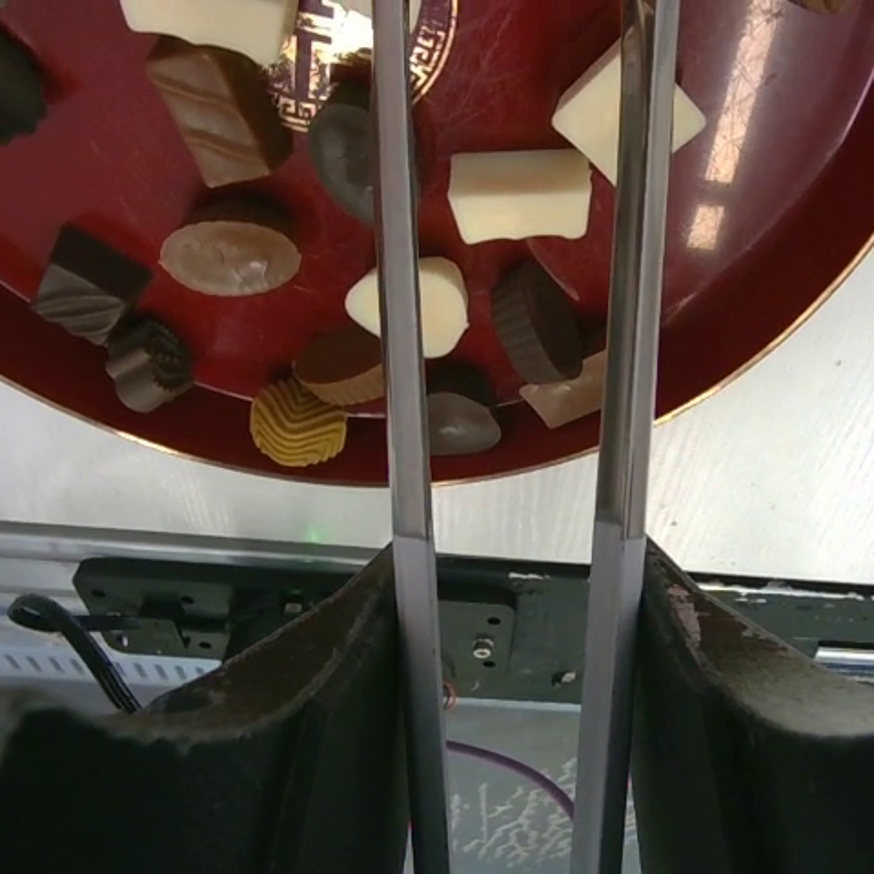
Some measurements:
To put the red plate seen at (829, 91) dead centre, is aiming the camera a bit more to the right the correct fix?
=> yes
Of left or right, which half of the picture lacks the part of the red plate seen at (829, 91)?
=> left
